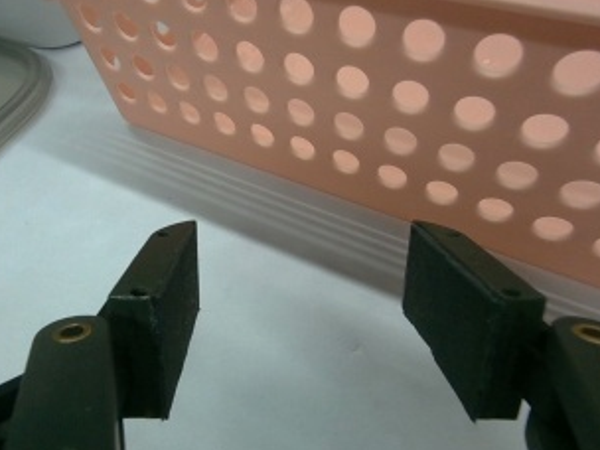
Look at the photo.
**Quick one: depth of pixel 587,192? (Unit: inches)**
4.2 inches.

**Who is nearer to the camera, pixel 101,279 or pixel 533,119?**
Pixel 533,119.

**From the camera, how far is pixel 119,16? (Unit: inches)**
5.0 inches.

